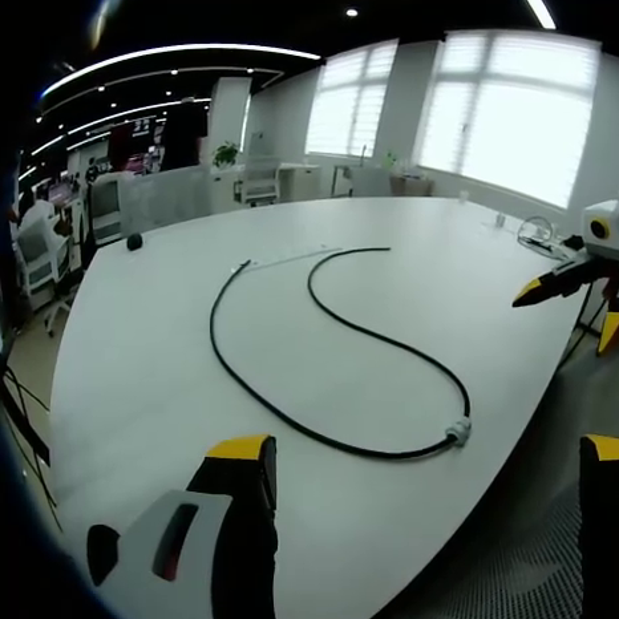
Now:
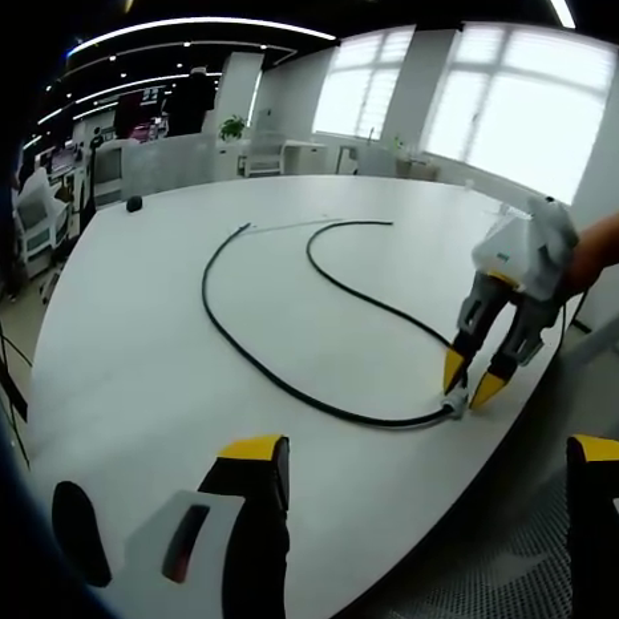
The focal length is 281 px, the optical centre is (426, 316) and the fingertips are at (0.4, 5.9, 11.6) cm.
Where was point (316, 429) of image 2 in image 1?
[324, 463]
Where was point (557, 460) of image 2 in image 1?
[557, 480]
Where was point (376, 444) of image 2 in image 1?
[382, 476]
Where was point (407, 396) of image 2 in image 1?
[409, 428]
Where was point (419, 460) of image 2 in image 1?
[423, 488]
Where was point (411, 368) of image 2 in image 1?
[412, 400]
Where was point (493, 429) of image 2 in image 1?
[495, 454]
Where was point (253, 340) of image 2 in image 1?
[261, 381]
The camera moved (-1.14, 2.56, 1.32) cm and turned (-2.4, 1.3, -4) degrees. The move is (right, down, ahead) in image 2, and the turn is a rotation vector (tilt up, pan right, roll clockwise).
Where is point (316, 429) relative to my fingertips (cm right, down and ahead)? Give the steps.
Match in image 1: (324, 463)
Lens distortion: too large to triangulate
Depth ≈ 21.7 cm
Right of the camera ≈ -9.6 cm
Down from the camera ≈ 9.9 cm
From the fingertips = (right, down, depth) - fingertips = (-9.6, 9.9, 21.7) - (0.4, 5.9, 11.6) = (-10.0, 4.0, 10.1) cm
Is that point where the fingertips would close? no
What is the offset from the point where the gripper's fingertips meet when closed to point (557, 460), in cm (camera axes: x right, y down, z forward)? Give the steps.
Match in image 1: (557, 480)
Lens distortion: too large to triangulate
Depth ≈ 23.0 cm
Right of the camera ≈ 12.9 cm
Down from the camera ≈ 14.2 cm
From the fingertips = (right, down, depth) - fingertips = (12.9, 14.2, 23.0) - (0.4, 5.9, 11.6) = (12.5, 8.3, 11.4) cm
Is that point where the fingertips would close? no
